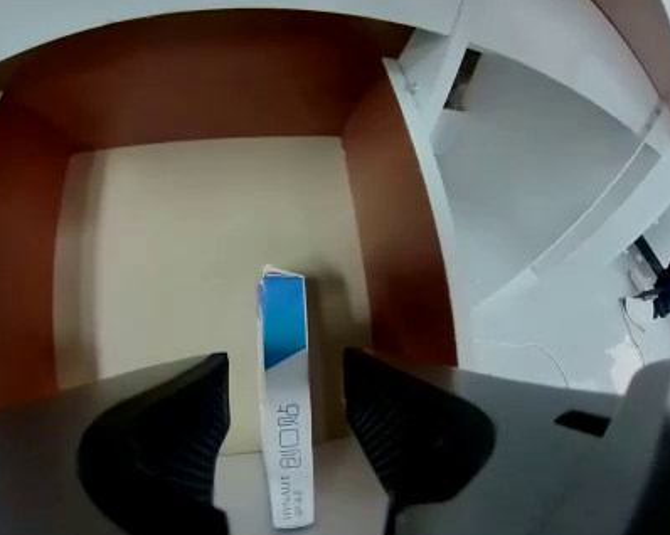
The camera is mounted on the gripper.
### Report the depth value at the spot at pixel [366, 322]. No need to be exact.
~0.21m

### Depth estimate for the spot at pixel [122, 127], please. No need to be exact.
~0.15m

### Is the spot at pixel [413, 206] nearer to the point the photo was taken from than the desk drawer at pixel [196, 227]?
Yes

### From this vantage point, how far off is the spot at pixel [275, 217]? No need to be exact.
~0.20m

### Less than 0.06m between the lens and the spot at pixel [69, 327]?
No

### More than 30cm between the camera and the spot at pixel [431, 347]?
No

